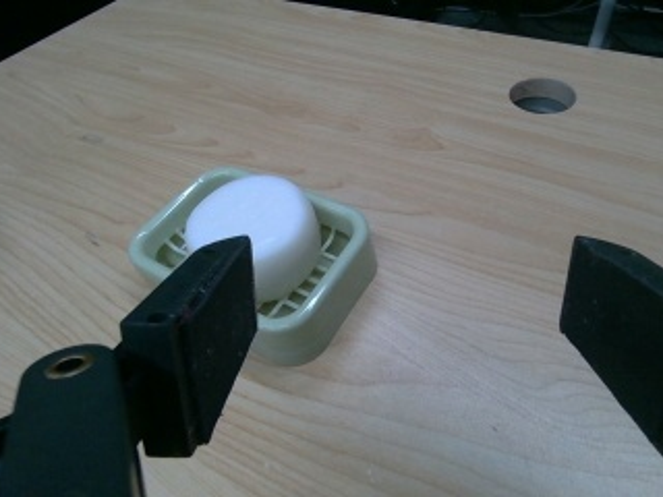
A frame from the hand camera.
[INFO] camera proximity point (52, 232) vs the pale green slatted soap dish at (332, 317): the pale green slatted soap dish at (332, 317)
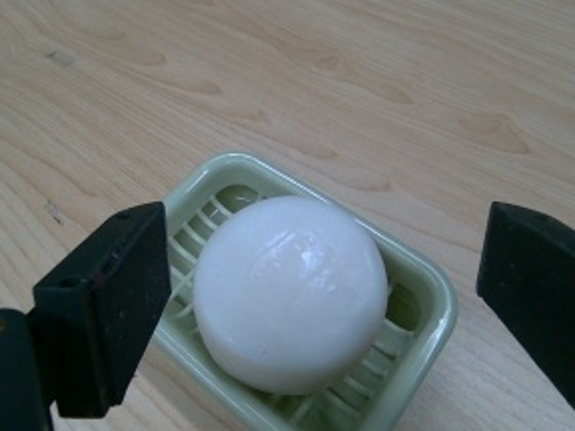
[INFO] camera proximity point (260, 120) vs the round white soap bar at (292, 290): the round white soap bar at (292, 290)
